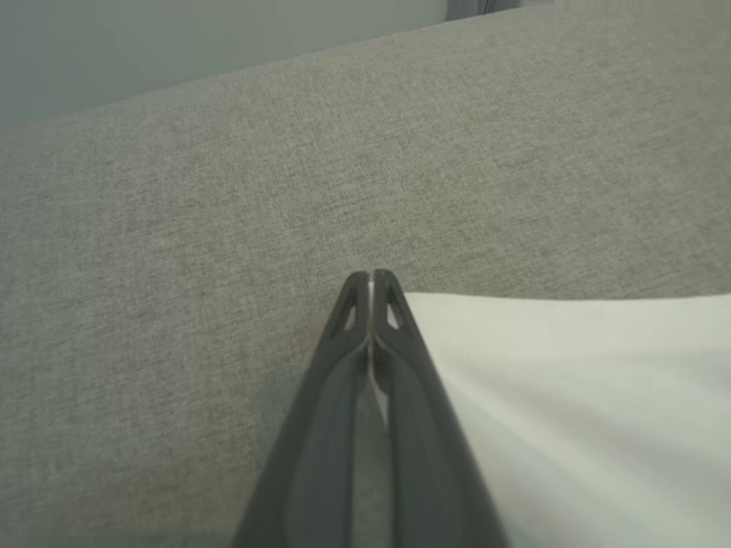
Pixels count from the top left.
- Is the point at [268, 418] at a shallower depth than the point at [465, 182]?
- Yes.
- Checking: how far is the point at [50, 310] from the point at [268, 418]?
- About 0.081 m.
- distance camera the point at [99, 156]
- About 0.143 m.
